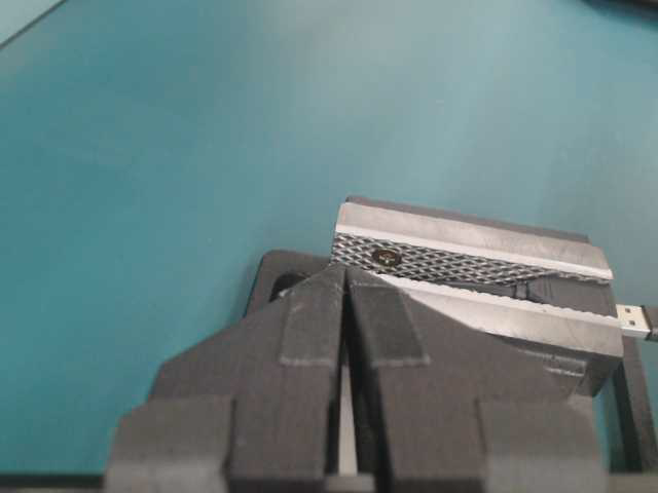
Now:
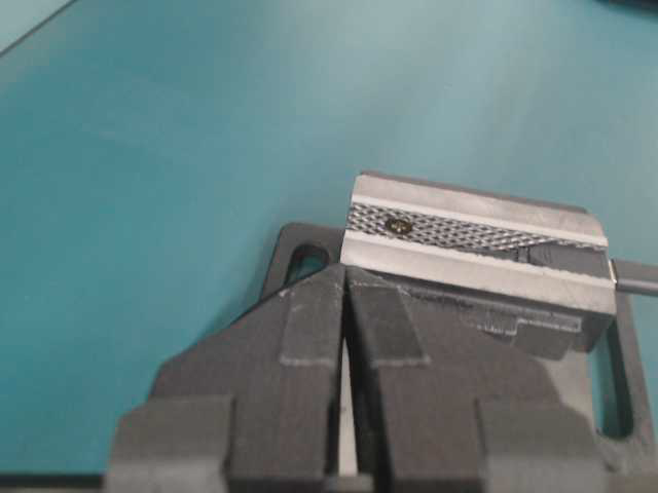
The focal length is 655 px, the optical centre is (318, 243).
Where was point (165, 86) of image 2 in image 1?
[141, 103]
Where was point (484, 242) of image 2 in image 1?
[479, 275]
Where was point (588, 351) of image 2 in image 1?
[593, 396]
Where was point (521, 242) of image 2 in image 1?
[519, 275]
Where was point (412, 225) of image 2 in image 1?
[402, 257]
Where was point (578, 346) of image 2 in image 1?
[582, 391]
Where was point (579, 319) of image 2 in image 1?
[583, 363]
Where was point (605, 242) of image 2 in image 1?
[609, 275]
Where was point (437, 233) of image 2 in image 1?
[428, 265]
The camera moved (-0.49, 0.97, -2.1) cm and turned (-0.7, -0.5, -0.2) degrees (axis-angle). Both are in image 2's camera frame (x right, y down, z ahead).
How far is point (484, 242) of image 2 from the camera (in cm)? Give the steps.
Same point in image 1: (479, 275)
Lens distortion: small
Without the rotation = (479, 275) rotated by (0.7, 0.5, 0.2) degrees = (485, 268)
Disparity in y = 268 - 242 = 26 px
Pixels from centre = 268 - 243 = 25 px
Depth = (focal length * move down - pixels from centre * move ahead) / disparity = (655 * 0.97 - 25 * (-2.1)) / 26 = (635.35 - (-52.5)) / 26 = 687.85 / 26 = 26.5 cm
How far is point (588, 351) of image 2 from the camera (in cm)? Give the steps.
Same point in image 1: (593, 396)
Lens distortion: small
Without the rotation = (593, 396) rotated by (0.7, 0.5, 0.2) degrees = (598, 389)
Disparity in y = 389 - 351 = 38 px
Pixels from centre = 389 - 243 = 146 px
Depth = (focal length * move down - pixels from centre * move ahead) / disparity = (655 * 0.97 - 146 * (-2.1)) / 38 = (635.35 - (-306.6)) / 38 = 941.95 / 38 = 24.8 cm
